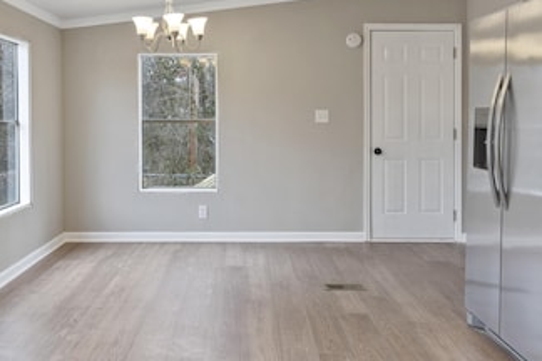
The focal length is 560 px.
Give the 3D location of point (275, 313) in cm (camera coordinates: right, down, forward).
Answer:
(2, 83, 368)

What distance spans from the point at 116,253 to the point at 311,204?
191 cm

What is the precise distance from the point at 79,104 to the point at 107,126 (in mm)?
354

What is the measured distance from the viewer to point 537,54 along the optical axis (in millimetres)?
2604

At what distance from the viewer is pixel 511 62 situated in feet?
9.31

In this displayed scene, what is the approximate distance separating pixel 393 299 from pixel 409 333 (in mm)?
591

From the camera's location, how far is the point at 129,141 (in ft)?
18.0

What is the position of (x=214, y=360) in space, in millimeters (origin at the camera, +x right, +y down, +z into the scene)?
(-293, 910, 2969)

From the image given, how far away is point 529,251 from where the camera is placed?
278 cm

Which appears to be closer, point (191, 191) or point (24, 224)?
point (24, 224)

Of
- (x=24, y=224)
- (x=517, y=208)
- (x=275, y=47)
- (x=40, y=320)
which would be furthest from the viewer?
(x=275, y=47)

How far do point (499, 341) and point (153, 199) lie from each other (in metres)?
3.45

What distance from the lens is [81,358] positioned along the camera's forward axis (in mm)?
2956

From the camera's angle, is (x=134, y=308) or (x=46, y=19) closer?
(x=134, y=308)

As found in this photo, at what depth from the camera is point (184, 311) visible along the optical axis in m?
3.67

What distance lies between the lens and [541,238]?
106 inches

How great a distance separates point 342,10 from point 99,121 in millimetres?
2607

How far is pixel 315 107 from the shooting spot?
5479mm

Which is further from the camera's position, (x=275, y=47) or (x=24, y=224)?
(x=275, y=47)

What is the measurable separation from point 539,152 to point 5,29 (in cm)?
367

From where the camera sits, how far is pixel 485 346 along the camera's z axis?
3.22 meters

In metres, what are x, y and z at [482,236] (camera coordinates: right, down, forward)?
(1.17, 0.30, 3.27)

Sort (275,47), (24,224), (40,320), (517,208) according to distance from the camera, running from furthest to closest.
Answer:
1. (275,47)
2. (24,224)
3. (40,320)
4. (517,208)
